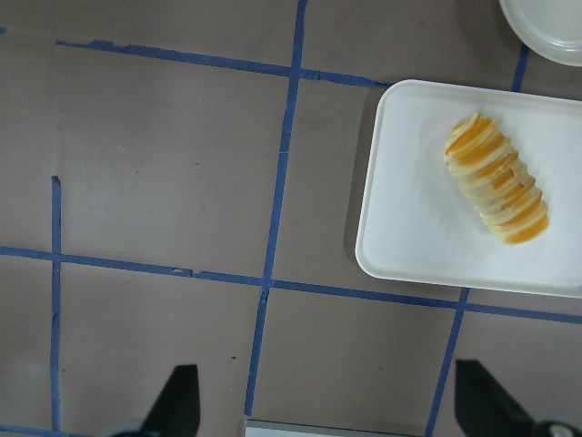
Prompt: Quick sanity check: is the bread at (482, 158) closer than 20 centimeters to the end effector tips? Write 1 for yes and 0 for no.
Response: 0

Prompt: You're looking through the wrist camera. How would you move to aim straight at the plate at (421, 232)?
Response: I'd say 13.5 centimeters to the right and 0.5 centimeters up.

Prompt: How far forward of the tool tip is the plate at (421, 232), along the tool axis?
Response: Around 32.9 centimeters to go.

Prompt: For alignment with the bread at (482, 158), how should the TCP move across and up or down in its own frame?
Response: In the gripper frame, pointing the fingers straight at the bread at (482, 158) calls for a shift of 17.8 centimeters to the right and 8.8 centimeters up.

